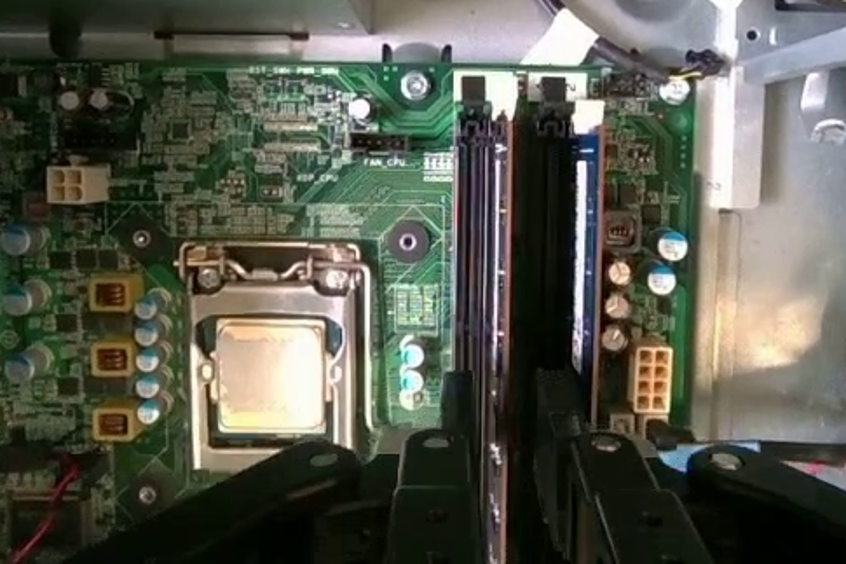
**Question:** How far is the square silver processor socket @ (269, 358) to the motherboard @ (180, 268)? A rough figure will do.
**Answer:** 0.03 m or so.

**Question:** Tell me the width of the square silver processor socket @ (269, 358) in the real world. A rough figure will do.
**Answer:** I'd say 0.03 m.

